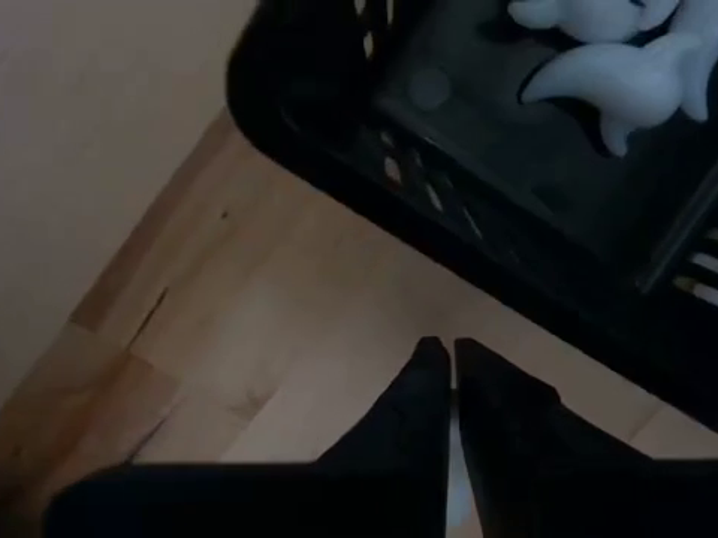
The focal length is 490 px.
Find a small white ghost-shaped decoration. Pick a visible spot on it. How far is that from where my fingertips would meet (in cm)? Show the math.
Where the fingertips would meet: pixel (459, 358), depth ~ 11.0 cm
Small white ghost-shaped decoration: pixel (618, 75), depth ~ 10.1 cm
Ahead = object depth - fingertip depth = 10.1 - 11.0 = -0.9 cm
Right of the fingertips ~ 3.3 cm
Down from the fingertips ~ -6.1 cm
Total distance = sqrt(ahead**2 + right**2 + down**2) = sqrt((-0.9)**2 + 3.3**2 + (-6.1)**2) = 7.0 cm
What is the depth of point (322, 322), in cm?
11.5
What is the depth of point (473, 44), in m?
0.101
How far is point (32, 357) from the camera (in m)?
0.106
